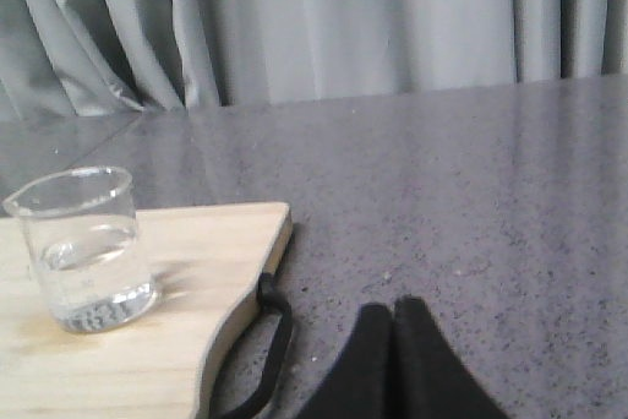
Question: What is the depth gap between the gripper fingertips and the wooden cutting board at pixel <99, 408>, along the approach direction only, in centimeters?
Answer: 7.9cm.

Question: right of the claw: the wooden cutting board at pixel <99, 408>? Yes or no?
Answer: No.

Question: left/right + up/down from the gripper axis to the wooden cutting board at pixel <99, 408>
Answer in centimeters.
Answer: Left 10.7cm and down 8.3cm.

